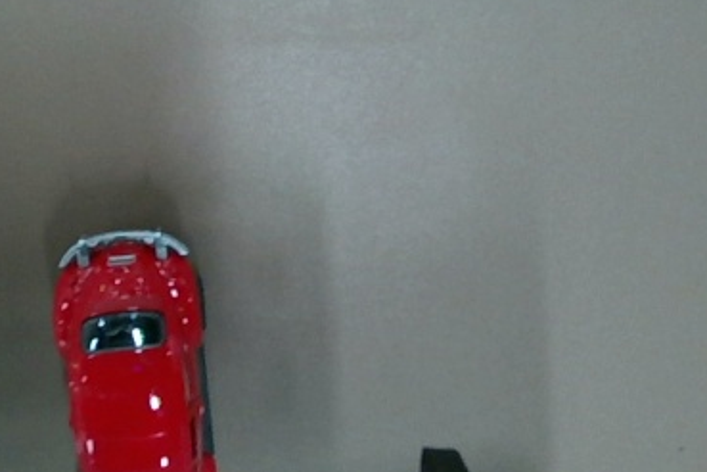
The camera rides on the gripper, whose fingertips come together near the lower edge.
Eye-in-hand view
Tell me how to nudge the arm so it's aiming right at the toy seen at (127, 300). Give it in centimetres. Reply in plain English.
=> Needs 2.7 centimetres left and 2.3 centimetres up to point at the toy seen at (127, 300).
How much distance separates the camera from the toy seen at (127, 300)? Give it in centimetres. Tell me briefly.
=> Roughly 21.9 centimetres from the viewpoint.
